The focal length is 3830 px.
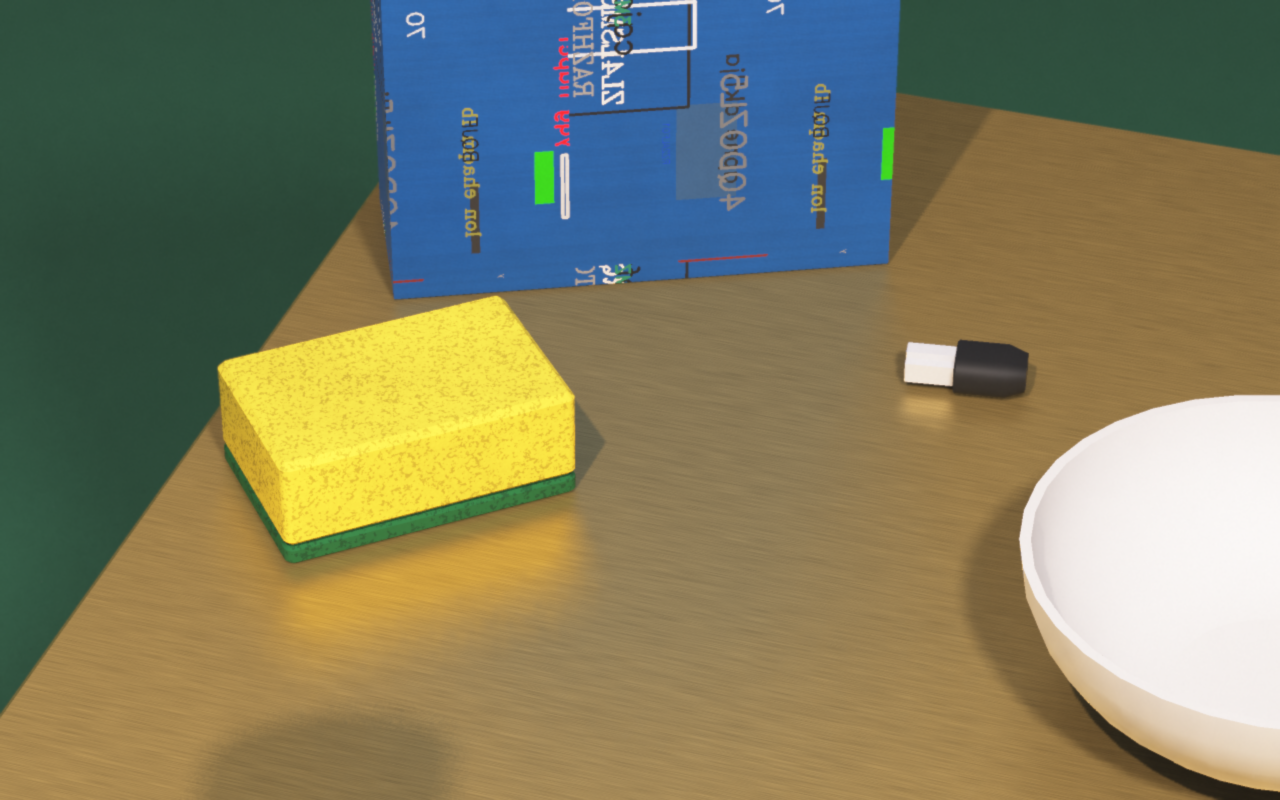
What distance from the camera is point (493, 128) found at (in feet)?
3.861

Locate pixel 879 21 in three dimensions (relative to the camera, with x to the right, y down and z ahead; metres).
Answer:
(0.073, -0.116, 1.173)

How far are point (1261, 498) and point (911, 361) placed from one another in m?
0.129

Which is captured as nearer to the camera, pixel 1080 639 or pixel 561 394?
pixel 1080 639

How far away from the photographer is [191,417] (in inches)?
89.10

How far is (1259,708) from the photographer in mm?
1040

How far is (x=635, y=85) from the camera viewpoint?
1175mm

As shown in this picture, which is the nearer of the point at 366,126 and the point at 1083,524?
the point at 1083,524

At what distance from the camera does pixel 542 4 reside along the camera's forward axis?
1154mm

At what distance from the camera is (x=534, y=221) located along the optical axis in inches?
47.18

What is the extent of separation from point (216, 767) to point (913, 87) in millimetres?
1606

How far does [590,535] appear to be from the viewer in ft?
3.641

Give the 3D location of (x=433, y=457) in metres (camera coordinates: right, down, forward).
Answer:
(-0.059, 0.016, 1.098)

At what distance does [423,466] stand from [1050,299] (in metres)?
0.228

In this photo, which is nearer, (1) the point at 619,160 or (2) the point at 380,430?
(2) the point at 380,430

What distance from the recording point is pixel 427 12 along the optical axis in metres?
1.150

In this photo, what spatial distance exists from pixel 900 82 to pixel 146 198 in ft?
1.687
